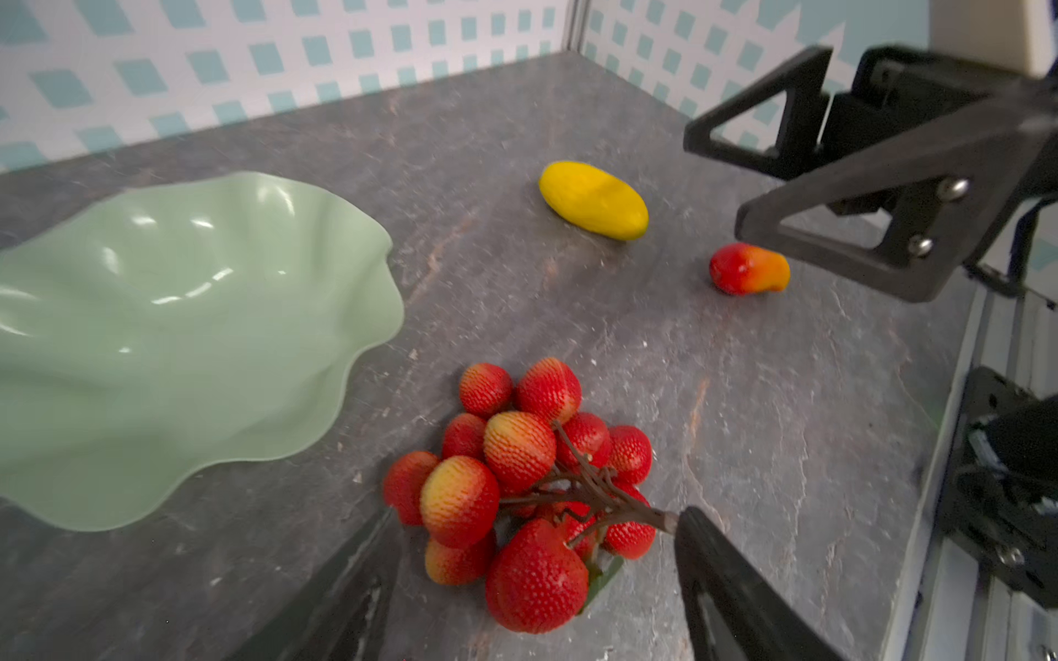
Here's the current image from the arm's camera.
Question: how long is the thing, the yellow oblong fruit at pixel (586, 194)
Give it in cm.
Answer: I'd put the yellow oblong fruit at pixel (586, 194) at 12.1 cm.

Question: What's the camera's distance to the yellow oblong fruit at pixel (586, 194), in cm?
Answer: About 37.2 cm from the camera.

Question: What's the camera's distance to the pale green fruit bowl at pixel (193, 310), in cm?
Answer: The depth is 27.1 cm.

